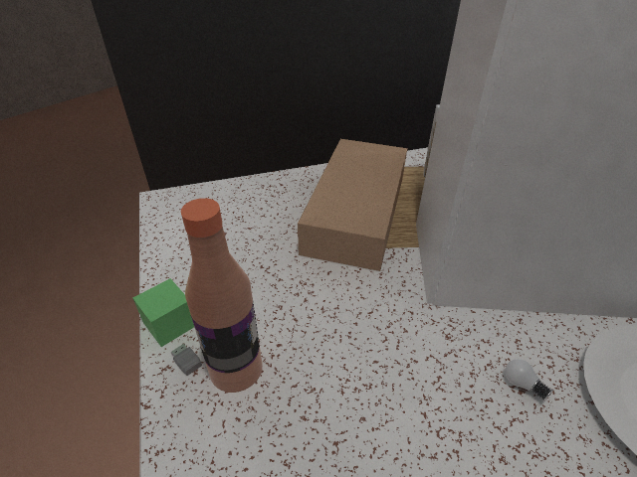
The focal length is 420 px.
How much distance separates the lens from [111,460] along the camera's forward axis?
4.313ft

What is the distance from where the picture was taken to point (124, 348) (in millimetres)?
1617

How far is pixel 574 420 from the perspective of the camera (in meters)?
0.444

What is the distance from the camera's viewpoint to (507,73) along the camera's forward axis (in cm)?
35.9

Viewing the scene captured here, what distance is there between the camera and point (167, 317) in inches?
19.58

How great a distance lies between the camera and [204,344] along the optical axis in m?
0.420

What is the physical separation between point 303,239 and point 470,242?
23.5 cm

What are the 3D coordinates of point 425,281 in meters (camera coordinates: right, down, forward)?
(0.149, 0.061, 0.584)

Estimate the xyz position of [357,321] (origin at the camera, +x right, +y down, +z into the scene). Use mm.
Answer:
(51, 107, 544)

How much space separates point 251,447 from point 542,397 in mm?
311

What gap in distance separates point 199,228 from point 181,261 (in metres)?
0.313

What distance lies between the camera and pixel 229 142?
97.4cm

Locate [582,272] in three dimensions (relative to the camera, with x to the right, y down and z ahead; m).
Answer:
(0.320, 0.042, 0.502)

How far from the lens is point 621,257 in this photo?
18.96 inches

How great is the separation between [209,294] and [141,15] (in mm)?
637

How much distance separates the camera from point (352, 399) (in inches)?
18.24
